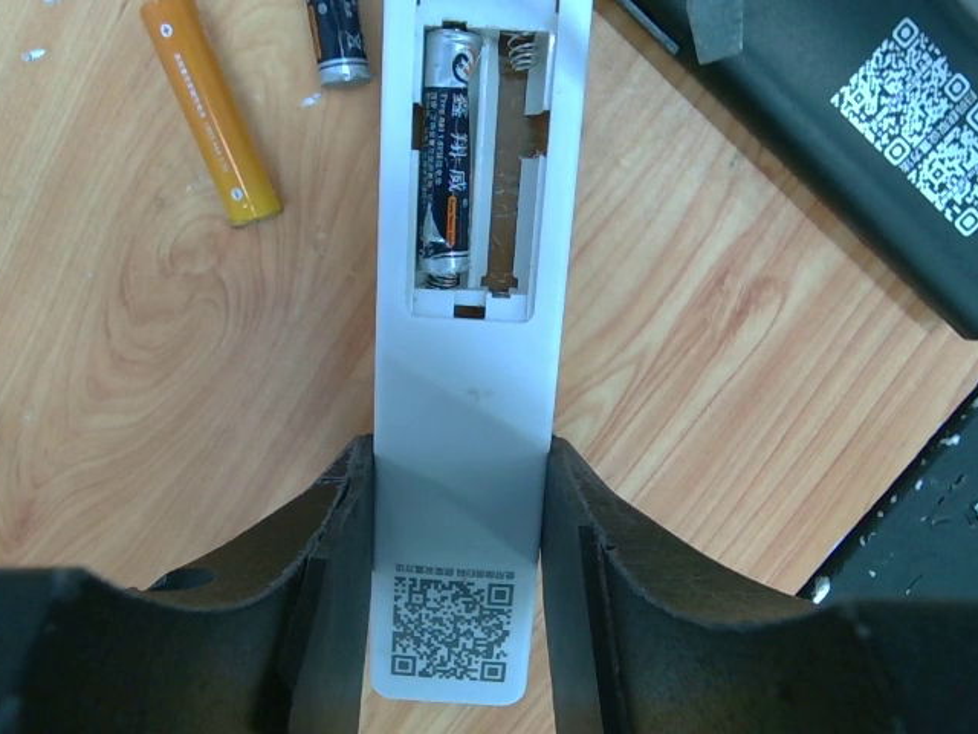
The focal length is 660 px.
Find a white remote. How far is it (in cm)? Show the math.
Position in the image: (465, 367)
Opposite edges: (375, 348), (560, 353)
Size in the image = sqrt((560 - 375)^2 + (353 - 348)^2) = 185 px
Real size: about 3.5 cm
Distance from the camera = focal length * real size / size in the image = 660 * 3.5 / 185 = 12.5 cm
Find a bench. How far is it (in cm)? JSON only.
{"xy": [725, 383], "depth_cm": 15.1}
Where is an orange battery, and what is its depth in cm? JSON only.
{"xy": [211, 110], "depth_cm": 12.6}
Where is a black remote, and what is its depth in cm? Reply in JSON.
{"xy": [923, 153], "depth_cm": 12.5}
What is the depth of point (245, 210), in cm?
13.0
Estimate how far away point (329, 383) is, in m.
0.148
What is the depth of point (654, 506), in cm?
15.9
